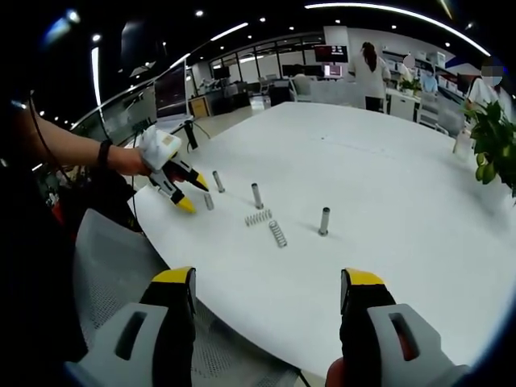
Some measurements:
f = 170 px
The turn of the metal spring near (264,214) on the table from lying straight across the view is 20 degrees.
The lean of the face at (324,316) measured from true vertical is 90 degrees.
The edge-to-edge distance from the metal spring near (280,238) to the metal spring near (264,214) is 2.3 cm.
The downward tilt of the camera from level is 39 degrees.
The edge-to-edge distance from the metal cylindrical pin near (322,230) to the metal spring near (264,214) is 9.6 cm.
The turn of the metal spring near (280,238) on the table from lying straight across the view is 71 degrees.
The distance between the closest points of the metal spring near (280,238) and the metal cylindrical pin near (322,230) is 5.7 cm.
